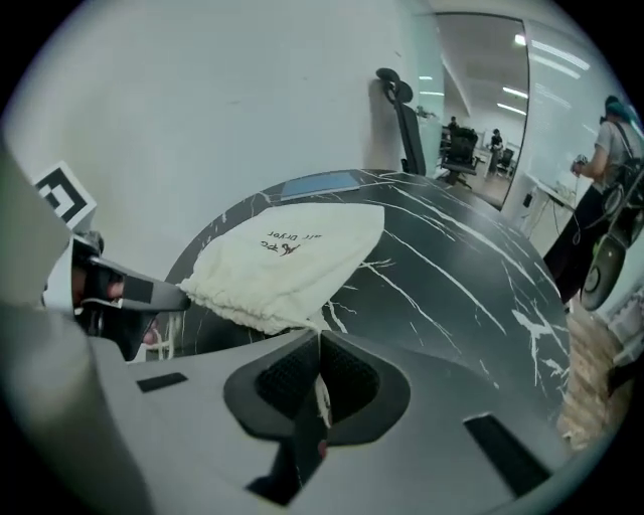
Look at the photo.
estimated depth of the surface at (362, 283): 173 mm.
estimated depth of the surface at (300, 176): 551 mm.
estimated depth of the surface at (300, 154): 504 mm.
estimated depth of the surface at (385, 304): 150 mm.
estimated depth of the surface at (233, 193): 423 mm.
estimated depth of the surface at (342, 360): 80 mm.
distance camera to the surface at (254, 160): 414 mm.
the surface at (254, 160) to the surface at (342, 360) dist: 548 mm.
